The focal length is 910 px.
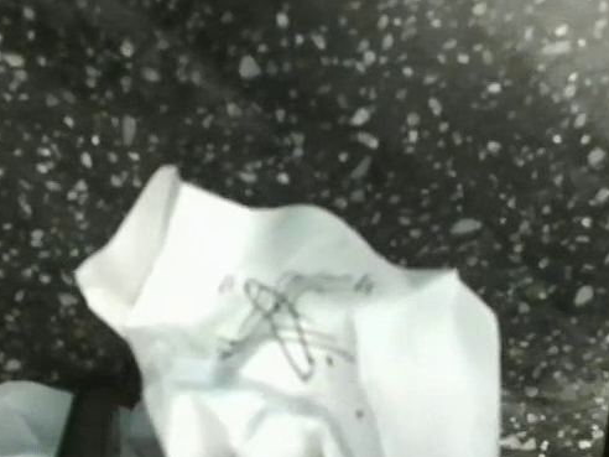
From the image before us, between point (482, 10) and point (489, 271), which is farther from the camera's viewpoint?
point (489, 271)

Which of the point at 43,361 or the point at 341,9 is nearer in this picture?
the point at 341,9

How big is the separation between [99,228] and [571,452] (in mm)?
106

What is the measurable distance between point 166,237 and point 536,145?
6.2 centimetres

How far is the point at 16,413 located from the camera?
6.62 inches

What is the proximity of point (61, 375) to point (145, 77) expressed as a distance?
6.3 cm

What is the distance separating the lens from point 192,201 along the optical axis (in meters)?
0.15

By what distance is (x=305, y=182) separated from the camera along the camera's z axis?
6.13 inches

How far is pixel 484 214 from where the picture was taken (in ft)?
0.53

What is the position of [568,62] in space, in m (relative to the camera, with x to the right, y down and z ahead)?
(0.040, -0.025, 0.149)

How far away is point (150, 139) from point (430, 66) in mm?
46

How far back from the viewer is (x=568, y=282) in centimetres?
16.9

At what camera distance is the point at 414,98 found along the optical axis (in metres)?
0.15

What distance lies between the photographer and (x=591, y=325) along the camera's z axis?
0.571 ft

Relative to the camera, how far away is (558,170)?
158 millimetres

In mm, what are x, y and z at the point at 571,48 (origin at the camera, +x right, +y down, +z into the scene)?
(40, -27, 148)
